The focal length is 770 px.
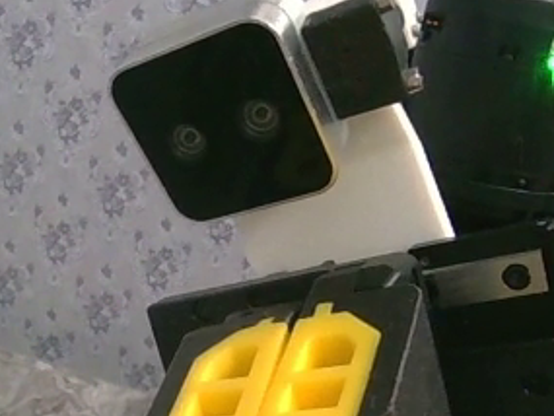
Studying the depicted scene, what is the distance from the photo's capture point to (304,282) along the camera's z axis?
176 millimetres

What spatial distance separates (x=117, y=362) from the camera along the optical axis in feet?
2.636

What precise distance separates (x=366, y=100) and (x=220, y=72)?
0.031 metres

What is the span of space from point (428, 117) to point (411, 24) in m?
0.072

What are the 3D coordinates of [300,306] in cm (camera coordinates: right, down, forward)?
(0.5, 2.2, 16.9)

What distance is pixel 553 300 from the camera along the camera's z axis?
0.166 m

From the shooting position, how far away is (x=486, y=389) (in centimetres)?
16.8

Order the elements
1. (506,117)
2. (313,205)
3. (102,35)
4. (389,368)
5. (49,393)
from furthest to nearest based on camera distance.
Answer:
1. (102,35)
2. (49,393)
3. (506,117)
4. (313,205)
5. (389,368)

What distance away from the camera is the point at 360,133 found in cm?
17.1

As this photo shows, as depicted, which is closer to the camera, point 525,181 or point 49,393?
point 525,181

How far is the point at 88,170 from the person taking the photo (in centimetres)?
77.2

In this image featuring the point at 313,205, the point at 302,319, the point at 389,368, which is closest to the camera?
the point at 389,368

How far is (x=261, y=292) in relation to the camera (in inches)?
7.04

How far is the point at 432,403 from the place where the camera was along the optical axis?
0.140m

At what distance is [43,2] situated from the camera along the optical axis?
750 mm

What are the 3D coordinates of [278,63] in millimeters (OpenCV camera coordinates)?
(0, -29, 160)

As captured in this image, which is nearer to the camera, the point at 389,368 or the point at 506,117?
the point at 389,368

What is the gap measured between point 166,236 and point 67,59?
0.199 meters

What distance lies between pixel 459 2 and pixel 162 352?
13.4 centimetres

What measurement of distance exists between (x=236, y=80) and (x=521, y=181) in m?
0.108

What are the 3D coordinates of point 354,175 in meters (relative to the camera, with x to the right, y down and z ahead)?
(0.017, -0.007, 0.176)

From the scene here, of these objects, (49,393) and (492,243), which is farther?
(49,393)

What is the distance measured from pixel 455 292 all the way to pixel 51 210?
67.6 cm
